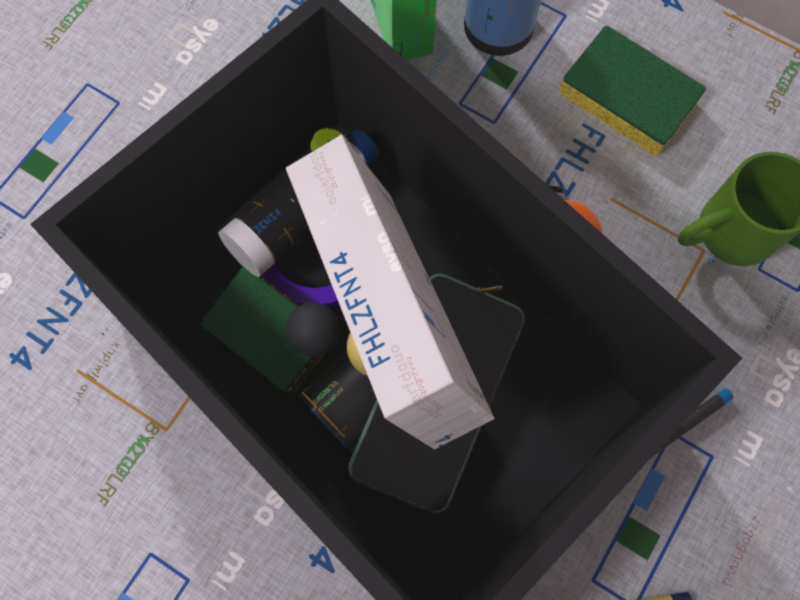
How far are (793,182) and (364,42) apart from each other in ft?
1.205

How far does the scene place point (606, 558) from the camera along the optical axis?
64.9 centimetres

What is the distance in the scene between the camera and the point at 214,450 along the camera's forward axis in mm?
672

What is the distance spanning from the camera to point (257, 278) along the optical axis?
2.153 ft

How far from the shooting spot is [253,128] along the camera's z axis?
64.8 cm

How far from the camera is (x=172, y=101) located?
0.764 meters

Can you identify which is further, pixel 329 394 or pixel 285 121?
pixel 285 121

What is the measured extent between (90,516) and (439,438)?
31.7cm

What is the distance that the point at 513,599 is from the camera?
0.479 metres

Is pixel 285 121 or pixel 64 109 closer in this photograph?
pixel 285 121

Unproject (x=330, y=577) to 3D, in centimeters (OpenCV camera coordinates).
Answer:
(-5.3, 21.2, 64.4)

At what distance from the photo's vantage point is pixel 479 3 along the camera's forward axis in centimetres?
72.3

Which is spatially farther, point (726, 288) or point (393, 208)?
point (726, 288)

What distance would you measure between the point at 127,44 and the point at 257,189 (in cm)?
19.8

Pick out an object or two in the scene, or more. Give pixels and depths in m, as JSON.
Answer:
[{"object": "sponge", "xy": [631, 90], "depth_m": 0.738}, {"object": "box", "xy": [387, 298], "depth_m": 0.472}]

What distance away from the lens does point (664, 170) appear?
0.745 metres

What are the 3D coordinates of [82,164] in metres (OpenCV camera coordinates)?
(-0.281, -0.120, 0.745)

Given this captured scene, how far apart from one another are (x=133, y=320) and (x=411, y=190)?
29.3cm
